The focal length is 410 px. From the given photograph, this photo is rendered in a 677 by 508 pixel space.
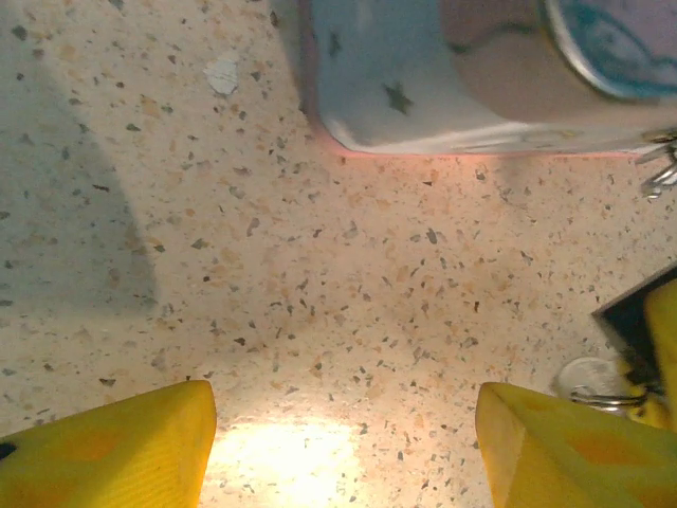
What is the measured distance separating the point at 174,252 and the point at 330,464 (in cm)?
7.4

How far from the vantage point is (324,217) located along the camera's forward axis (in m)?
0.111

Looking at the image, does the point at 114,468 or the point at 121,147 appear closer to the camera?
the point at 114,468

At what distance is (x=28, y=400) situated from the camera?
0.288 ft

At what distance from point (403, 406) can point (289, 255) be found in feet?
0.196

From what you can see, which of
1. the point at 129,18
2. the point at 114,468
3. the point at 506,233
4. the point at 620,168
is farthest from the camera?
the point at 620,168

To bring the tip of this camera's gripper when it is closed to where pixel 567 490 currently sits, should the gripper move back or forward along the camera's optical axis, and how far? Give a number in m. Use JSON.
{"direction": "back", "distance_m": 0.035}

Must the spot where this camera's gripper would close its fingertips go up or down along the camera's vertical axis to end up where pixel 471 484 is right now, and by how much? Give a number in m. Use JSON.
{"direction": "down", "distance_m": 0.045}

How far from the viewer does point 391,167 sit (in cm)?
11.8

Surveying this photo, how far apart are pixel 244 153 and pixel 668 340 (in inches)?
4.03

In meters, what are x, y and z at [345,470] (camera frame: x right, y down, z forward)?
(0.002, 0.064, 0.120)

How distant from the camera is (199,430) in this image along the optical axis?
0.279 ft

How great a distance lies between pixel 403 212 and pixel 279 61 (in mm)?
53

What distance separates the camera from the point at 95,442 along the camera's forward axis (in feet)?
0.233

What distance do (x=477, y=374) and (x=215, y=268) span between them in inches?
3.64

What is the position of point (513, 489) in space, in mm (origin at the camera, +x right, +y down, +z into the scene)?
(32, 44, 75)

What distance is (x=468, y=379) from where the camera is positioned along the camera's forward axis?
13.6 centimetres

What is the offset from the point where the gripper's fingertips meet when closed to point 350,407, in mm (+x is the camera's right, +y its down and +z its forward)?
(2, 11, 26)

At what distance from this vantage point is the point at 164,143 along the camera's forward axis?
3.72 inches

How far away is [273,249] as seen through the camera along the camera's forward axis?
0.107 meters

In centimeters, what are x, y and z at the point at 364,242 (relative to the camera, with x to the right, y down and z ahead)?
(0.7, -0.3, 11.7)

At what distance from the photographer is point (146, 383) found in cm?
9.7

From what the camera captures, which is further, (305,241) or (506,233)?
(506,233)

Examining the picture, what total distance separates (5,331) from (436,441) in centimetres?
12.0

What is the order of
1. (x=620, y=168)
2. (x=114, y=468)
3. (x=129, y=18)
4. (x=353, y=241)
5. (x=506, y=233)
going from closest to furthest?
(x=114, y=468)
(x=129, y=18)
(x=353, y=241)
(x=506, y=233)
(x=620, y=168)

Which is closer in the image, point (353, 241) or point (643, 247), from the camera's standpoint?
point (353, 241)

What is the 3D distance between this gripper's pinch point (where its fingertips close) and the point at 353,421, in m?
0.031
